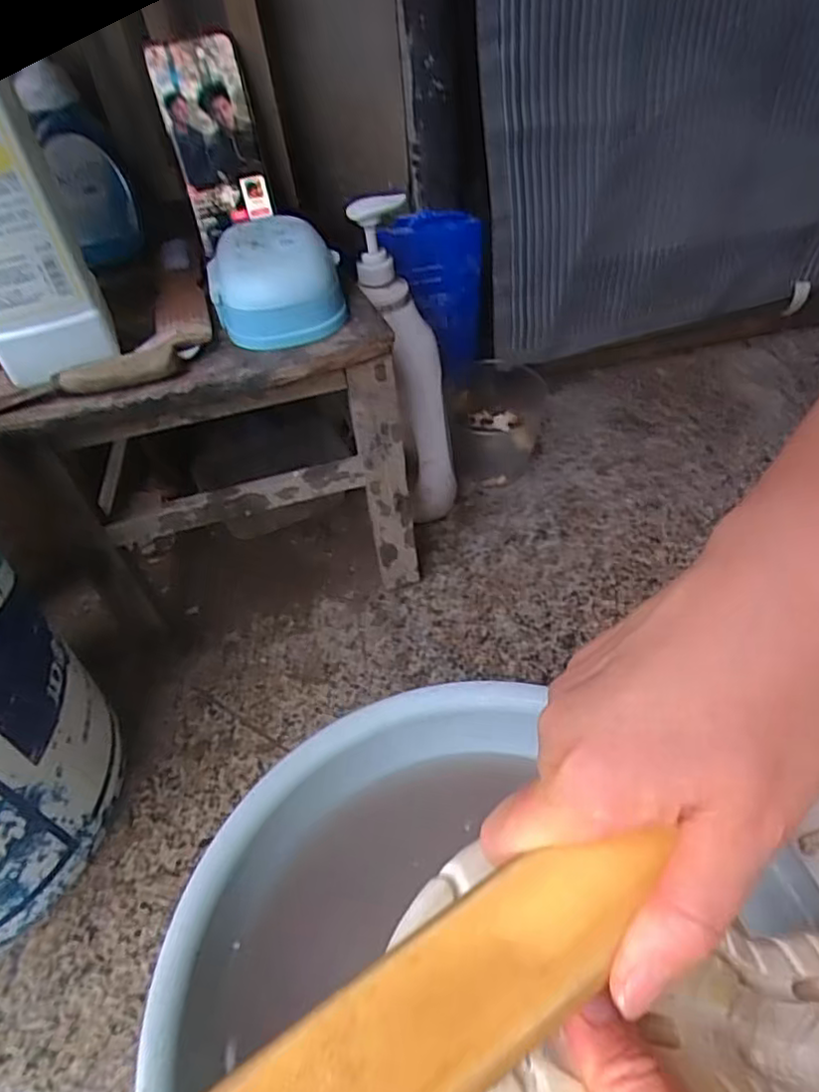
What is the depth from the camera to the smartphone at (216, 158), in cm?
56.2
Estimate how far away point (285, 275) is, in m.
0.471
